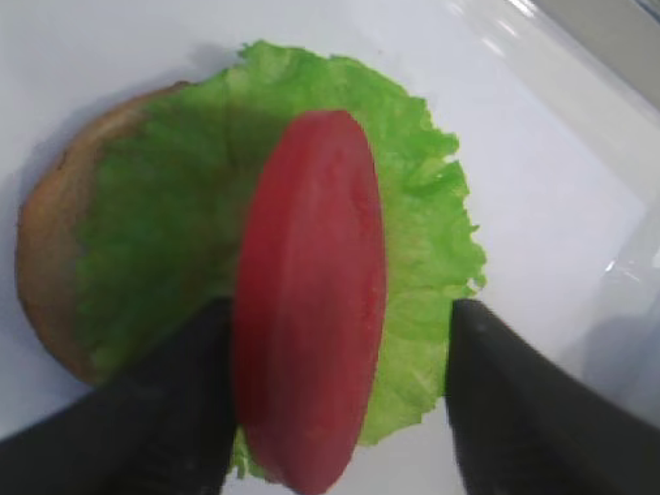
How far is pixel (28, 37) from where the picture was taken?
16.4 centimeters
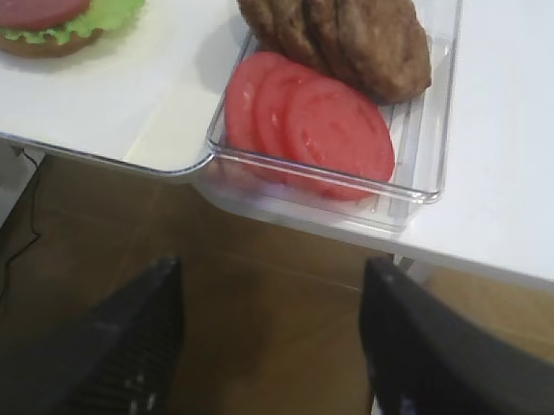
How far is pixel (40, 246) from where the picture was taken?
114.3 centimeters
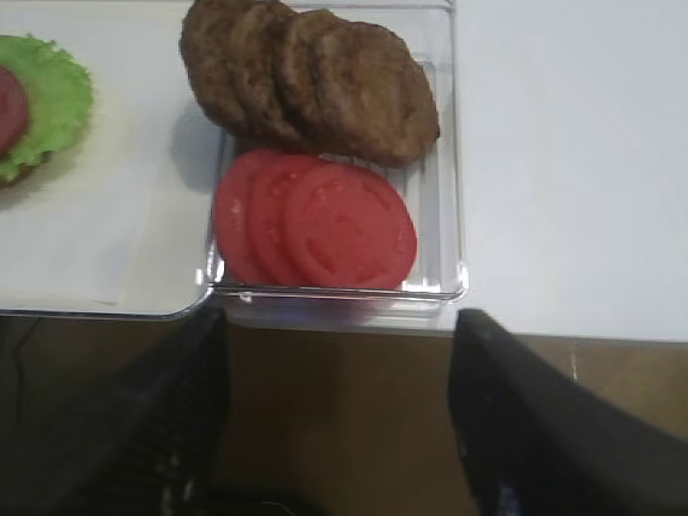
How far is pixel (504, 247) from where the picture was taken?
34.9 centimeters
